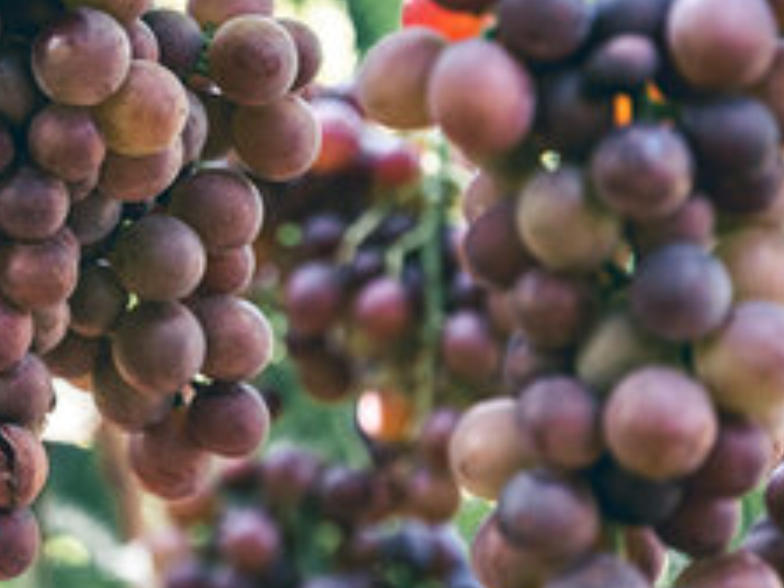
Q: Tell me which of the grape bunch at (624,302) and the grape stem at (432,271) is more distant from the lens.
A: grape stem
